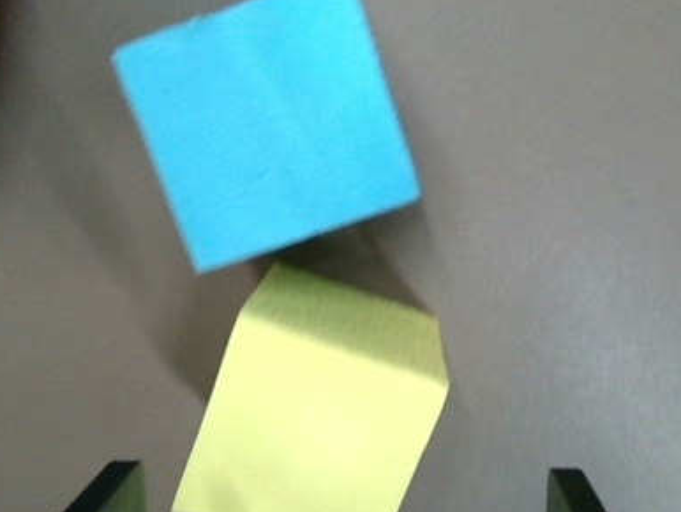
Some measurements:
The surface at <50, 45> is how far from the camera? 22.8 cm or so.
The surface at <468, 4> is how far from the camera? 21.3 cm or so.
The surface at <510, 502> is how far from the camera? 25.2 cm or so.
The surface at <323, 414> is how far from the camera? 18.2 cm or so.
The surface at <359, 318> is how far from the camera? 20.7 cm or so.
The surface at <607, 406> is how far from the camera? 24.0 cm or so.
